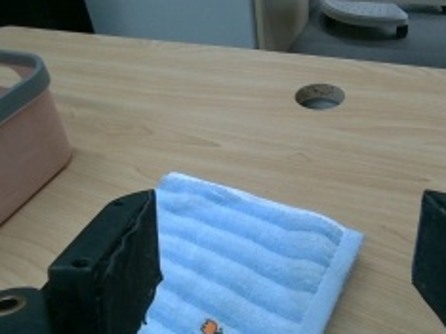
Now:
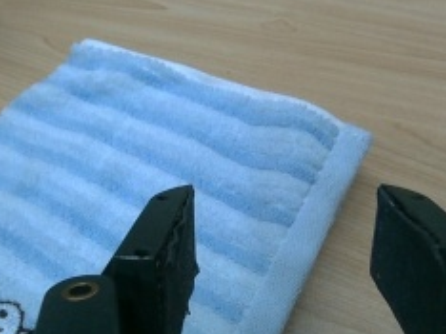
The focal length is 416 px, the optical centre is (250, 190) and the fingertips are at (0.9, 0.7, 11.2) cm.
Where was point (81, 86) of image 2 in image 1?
[171, 204]
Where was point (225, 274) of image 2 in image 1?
[275, 323]
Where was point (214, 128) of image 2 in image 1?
[262, 232]
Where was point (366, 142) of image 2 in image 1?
[361, 239]
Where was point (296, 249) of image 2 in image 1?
[319, 306]
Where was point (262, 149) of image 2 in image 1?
[294, 245]
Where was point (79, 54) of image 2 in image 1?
[168, 182]
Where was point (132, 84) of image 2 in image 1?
[206, 203]
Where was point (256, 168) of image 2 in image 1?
[291, 258]
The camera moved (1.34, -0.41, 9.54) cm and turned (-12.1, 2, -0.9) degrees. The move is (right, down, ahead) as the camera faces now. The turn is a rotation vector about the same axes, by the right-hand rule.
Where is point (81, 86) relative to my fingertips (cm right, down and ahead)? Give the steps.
In image 1: (171, 204)
Lens distortion: small
Corrected for the turn = (171, 204) rotated by (12.1, -2, 0.9) degrees = (155, 114)
Parallax in x = 155 - 81 = 74 px
Pixels from centre = 155 - 250 = -95 px
Depth = (focal length * move right - pixels from centre * move ahead) / parallax = (416 * 1.34 - (-95) * 9.54) / 74 = (557.44 - (-906.3)) / 74 = 1463.74 / 74 = 19.8 cm
Right of the camera = (x - centre x) * depth / focal length = (81 - 250) * 19.8 / 416 = -8.0 cm
Down from the camera = (y - centre y) * depth / focal length = (86 - 190) * 19.8 / 416 = -5.0 cm
From the fingertips = (right, down, depth) - fingertips = (-8.0, -5.0, 19.8) - (0.9, 0.7, 11.2) = (-8.9, -5.7, 8.6) cm
Between the fingers? no
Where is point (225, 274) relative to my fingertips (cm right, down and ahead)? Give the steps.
In image 1: (275, 323)
Lens distortion: small
Corrected for the turn = (275, 323) rotated by (12.1, -2, 0.9) degrees = (258, 231)
Parallax in y = 231 - 274 = -43 px
Pixels from centre = 231 - 190 = 41 px
Depth = (focal length * move down - pixels from centre * move ahead) / parallax = (416 * (-0.41) - 41 * 9.54) / (-43) = (-170.56 - 391.14) / (-43) = -561.7 / (-43) = 13.1 cm
Right of the camera = (x - centre x) * depth / focal length = (225 - 250) * 13.1 / 416 = -0.8 cm
Down from the camera = (y - centre y) * depth / focal length = (274 - 190) * 13.1 / 416 = 2.6 cm
From the fingertips = (right, down, depth) - fingertips = (-0.8, 2.6, 13.1) - (0.9, 0.7, 11.2) = (-1.7, 1.9, 1.9) cm
Between the fingers? no
